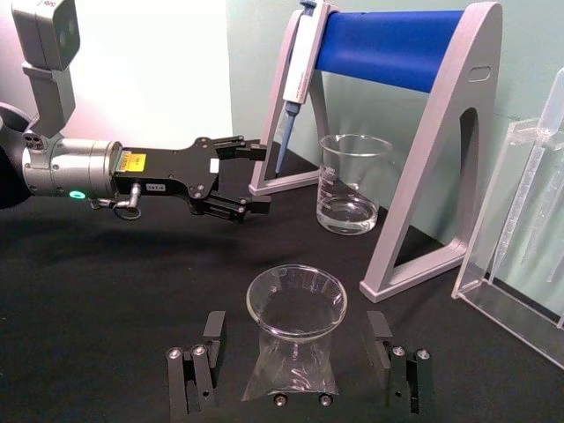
1. Estimate depth: the spot at pixel (531, 55). Reply in plain English.
Judging by eye, the spot at pixel (531, 55) is 32 cm from the camera.
2. For this image, determine the depth of the spot at pixel (293, 175). Reply in plain English.
The spot at pixel (293, 175) lies at roughly 64 cm from the camera.
3. Does the gap between the lens and the spot at pixel (86, 250) exceed 20 cm? Return a boolean.
true
4. How do the spot at pixel (122, 304) and the spot at pixel (445, 17) compare, which is closer to the camera? Reply in plain English.
Of the spot at pixel (122, 304) and the spot at pixel (445, 17), the camera is closer to the spot at pixel (445, 17).
5. Could you estimate how far the spot at pixel (515, 403) is from the camera? Reply in plain English.
Looking through the camera, the spot at pixel (515, 403) is about 26 cm away.
